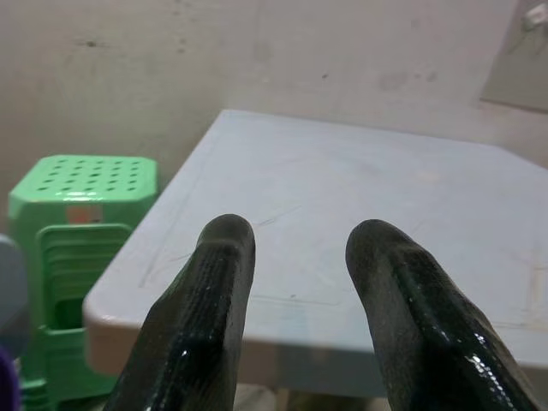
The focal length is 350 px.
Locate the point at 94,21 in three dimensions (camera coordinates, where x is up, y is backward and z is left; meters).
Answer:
(0.448, -0.843, 0.442)

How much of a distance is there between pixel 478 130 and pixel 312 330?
3.239 ft

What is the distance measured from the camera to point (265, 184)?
445 mm

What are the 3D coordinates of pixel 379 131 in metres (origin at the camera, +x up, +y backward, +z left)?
(0.197, -0.930, -0.282)

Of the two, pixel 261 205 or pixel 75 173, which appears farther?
pixel 75 173

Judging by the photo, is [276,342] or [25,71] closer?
[276,342]

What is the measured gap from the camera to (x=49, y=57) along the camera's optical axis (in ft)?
2.842

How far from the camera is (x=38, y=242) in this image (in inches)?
26.74

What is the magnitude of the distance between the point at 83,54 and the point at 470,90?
1019mm

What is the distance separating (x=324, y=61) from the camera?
0.893m

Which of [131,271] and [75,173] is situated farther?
[75,173]

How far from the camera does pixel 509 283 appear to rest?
1.009ft

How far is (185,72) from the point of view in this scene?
0.893 meters

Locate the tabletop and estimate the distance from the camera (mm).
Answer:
[360, 198], 448 mm

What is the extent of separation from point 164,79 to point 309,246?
757 millimetres

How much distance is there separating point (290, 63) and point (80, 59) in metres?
0.534

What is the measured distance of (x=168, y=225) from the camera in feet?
1.019

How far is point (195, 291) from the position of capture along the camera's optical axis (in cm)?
6.3
